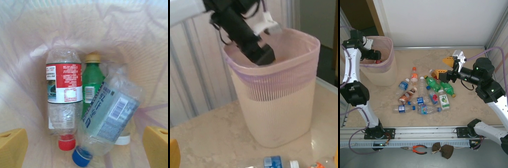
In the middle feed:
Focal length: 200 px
- What's the depth to the bin at (274, 96)? Roughly is fine. Write numbers in words.
- Fifty centimetres.
- At what distance from the camera does the point at (221, 54) appear? Roughly is fine. Write numbers in words.
- Eighty-two centimetres.
- What depth would a depth sensor at the camera report for the point at (326, 105)? Roughly is fine. Write numbers in words.
- Seventy-six centimetres.
